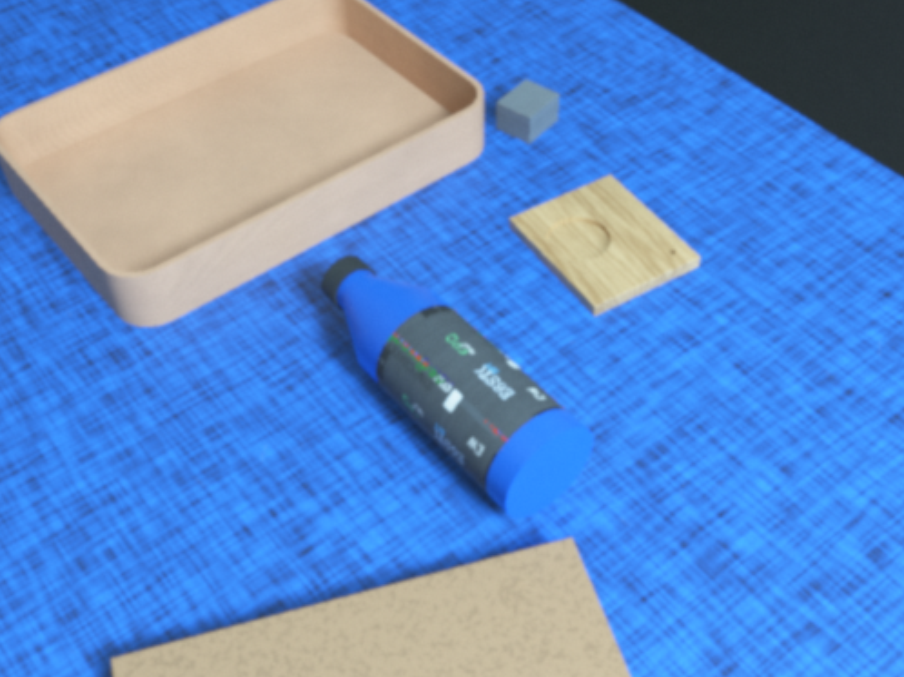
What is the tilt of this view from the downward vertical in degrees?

Roughly 42 degrees.

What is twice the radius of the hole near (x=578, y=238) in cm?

Roughly 4 cm.

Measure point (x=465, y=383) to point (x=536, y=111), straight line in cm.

Roughly 28 cm.

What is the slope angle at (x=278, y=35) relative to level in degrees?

Roughly 90 degrees.

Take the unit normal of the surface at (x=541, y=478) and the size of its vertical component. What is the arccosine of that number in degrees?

Roughly 90 degrees.

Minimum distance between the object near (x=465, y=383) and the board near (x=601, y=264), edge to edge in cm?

Roughly 8 cm.

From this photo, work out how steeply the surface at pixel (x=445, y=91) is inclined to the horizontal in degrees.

Roughly 90 degrees.

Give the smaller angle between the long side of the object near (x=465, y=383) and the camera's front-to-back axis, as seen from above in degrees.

Roughly 37 degrees.

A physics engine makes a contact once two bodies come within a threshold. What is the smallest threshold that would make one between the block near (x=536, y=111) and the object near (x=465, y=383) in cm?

Roughly 18 cm.

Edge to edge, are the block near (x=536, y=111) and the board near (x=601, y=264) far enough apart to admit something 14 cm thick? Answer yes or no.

No.

